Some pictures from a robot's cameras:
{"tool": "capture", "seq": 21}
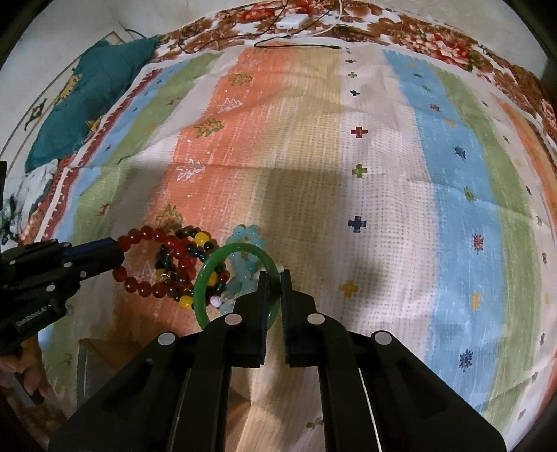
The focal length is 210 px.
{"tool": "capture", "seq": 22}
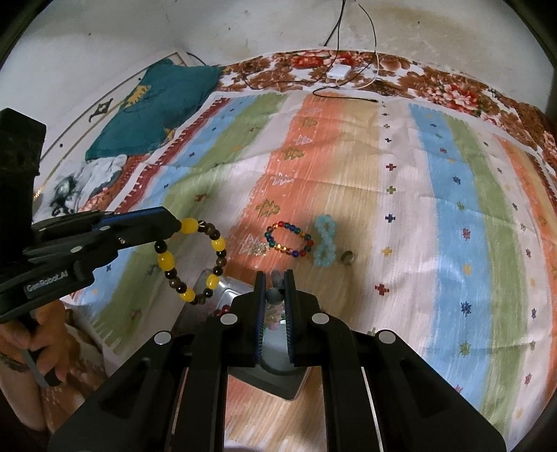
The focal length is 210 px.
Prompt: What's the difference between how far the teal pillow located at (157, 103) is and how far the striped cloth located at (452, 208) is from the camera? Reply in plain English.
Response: Just about 12.8 inches.

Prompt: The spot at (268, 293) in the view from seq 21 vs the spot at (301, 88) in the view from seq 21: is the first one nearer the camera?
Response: yes

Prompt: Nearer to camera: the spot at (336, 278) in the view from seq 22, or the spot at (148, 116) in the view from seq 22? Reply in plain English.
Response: The spot at (336, 278) in the view from seq 22, it seems.

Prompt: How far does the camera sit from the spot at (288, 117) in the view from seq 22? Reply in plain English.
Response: Roughly 19.8 inches.

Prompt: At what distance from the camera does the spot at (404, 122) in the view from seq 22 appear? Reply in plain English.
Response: Approximately 16.8 inches.

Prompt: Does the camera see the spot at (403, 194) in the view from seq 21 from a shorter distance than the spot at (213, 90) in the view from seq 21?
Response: yes

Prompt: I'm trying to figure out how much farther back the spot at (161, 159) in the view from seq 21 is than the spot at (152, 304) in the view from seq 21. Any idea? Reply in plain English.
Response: It's 3.0 inches farther away.

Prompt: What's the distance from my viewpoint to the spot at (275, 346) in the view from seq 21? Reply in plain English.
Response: Roughly 6.0 inches from the viewpoint.

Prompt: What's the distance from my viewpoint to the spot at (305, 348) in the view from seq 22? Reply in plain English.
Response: It's 2.7 inches away.

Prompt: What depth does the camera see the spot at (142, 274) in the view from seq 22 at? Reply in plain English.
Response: Roughly 12.1 inches from the viewpoint.

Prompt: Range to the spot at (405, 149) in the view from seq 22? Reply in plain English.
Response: 14.4 inches.

